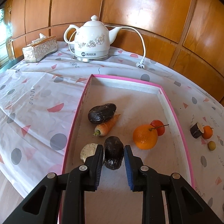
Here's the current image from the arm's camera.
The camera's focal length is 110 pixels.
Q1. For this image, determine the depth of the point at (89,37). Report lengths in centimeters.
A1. 30.5 centimeters from the camera.

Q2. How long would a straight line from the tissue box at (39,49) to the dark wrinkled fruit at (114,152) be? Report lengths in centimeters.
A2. Roughly 54.2 centimeters in a straight line.

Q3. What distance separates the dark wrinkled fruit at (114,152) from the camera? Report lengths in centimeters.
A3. Around 11.3 centimeters.

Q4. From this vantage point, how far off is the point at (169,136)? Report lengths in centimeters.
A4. I'd say 18.7 centimeters.

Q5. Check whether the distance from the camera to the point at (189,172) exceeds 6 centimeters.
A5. Yes

